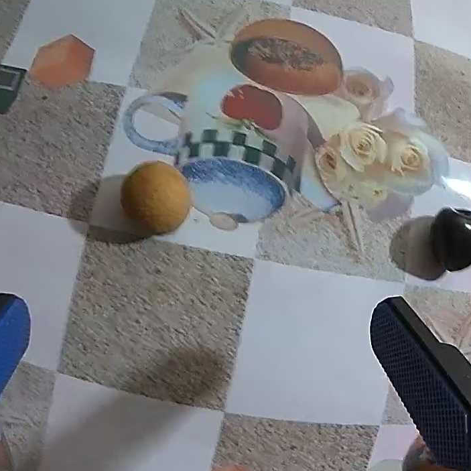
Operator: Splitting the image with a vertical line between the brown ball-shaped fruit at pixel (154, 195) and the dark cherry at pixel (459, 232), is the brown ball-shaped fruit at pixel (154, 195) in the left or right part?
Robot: left
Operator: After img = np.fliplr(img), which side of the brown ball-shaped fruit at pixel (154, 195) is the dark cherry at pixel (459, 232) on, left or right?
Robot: left
